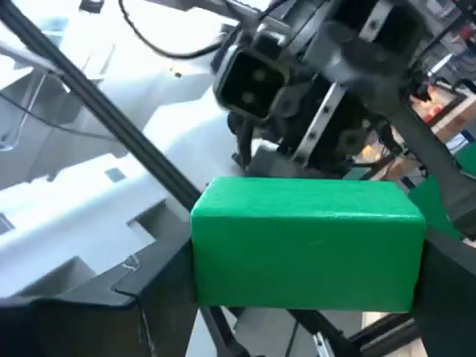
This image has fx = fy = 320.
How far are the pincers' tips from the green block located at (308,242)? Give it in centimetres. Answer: Around 2.5 cm.
